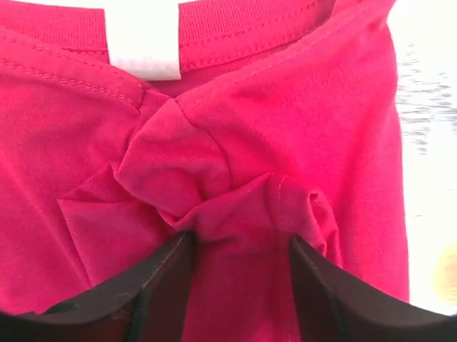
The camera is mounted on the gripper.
The answer for where the fabric at <85, 162> is vertically in the image relative to the white label is down.
As viewed by the camera, the gripper fingers sit, relative to the fabric at <85, 162>, on the right.
For it to be horizontally centred in the picture, the white label would have to travel to the right.
